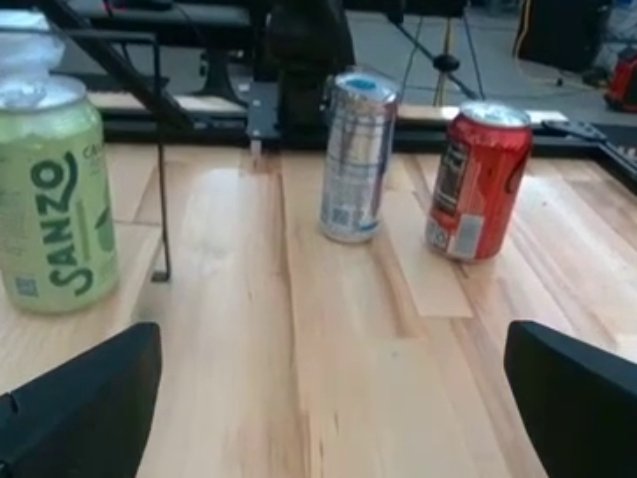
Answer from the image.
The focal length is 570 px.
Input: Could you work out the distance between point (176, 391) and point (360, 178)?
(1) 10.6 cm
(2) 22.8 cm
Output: (2)
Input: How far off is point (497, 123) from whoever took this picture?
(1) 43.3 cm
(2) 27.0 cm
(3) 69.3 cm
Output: (1)
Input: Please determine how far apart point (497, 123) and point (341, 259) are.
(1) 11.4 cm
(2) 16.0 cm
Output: (2)
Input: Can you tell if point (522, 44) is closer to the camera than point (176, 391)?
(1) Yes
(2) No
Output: (2)
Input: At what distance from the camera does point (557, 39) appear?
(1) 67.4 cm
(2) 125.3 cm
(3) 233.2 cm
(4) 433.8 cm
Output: (4)
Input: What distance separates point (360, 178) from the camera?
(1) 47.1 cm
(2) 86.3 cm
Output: (1)
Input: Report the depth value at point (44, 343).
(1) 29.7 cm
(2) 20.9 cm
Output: (1)
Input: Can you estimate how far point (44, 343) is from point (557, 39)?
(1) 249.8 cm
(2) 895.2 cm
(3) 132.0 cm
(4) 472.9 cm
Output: (4)
